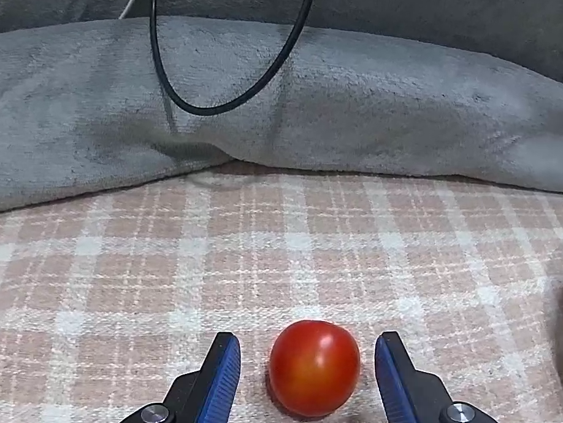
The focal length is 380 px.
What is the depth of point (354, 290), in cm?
16.5
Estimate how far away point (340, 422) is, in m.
0.125
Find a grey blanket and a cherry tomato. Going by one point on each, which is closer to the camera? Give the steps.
Grey blanket: at (7, 120), depth ≈ 13.4 cm
Cherry tomato: at (313, 369), depth ≈ 11.3 cm
Compare the depths: 11.3 < 13.4
Closer: cherry tomato
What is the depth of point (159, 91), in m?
0.155
